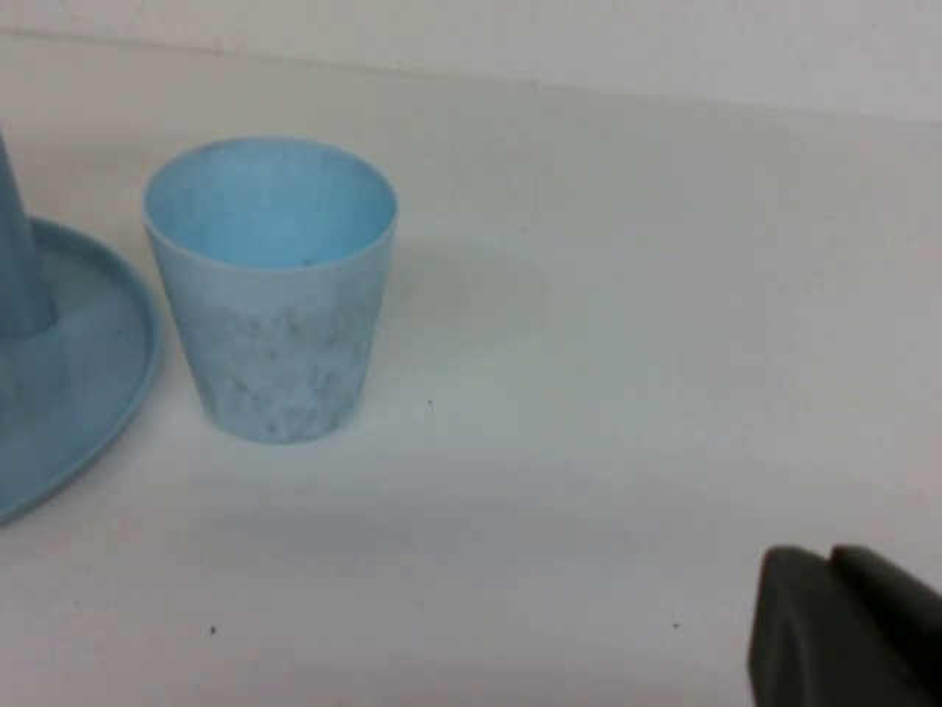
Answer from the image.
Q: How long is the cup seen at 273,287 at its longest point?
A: 10.5 cm.
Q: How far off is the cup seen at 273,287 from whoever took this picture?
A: 26.0 cm.
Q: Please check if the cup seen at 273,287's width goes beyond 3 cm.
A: Yes.
